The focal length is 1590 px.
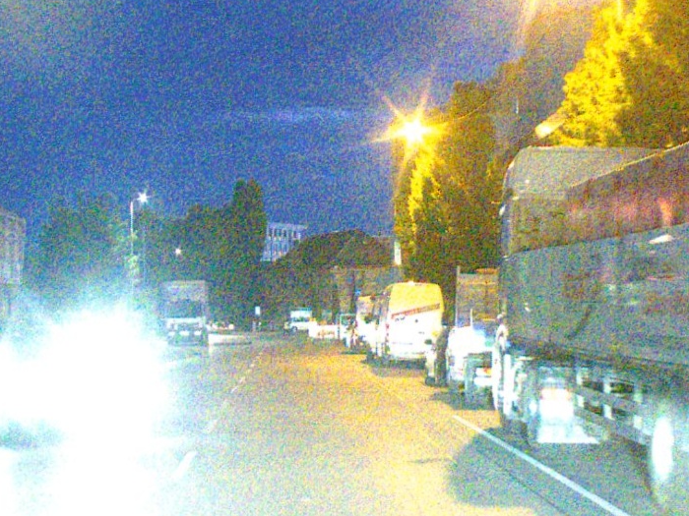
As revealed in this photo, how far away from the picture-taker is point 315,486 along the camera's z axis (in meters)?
14.3

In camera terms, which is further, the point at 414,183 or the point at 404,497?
the point at 414,183

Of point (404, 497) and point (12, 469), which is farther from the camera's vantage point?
point (12, 469)

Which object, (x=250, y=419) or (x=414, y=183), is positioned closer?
(x=250, y=419)

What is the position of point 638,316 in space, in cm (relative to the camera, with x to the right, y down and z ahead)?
(251, 48, 1356)

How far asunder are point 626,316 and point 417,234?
51.8 m

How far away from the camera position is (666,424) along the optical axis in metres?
12.8

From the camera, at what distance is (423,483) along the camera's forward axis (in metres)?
14.8

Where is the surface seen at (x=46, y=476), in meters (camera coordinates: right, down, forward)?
(-2.90, 2.02, 15.38)

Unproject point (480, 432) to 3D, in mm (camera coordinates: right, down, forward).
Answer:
(1792, 2194, 20775)

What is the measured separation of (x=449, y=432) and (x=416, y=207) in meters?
45.8

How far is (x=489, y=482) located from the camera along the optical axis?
14787 mm

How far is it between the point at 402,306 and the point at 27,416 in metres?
29.6

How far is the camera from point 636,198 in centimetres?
1482

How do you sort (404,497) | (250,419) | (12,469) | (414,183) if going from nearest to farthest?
(404,497) < (12,469) < (250,419) < (414,183)

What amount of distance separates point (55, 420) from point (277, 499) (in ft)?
28.8

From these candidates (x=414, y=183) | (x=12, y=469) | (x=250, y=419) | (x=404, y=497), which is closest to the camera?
(x=404, y=497)

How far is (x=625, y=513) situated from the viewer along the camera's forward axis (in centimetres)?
1262

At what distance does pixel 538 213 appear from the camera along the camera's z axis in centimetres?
2079

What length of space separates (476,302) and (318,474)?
53.5 feet

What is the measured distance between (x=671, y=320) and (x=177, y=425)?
1120 cm

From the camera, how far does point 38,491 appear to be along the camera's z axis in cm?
1396

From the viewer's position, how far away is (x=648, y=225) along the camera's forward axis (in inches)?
570
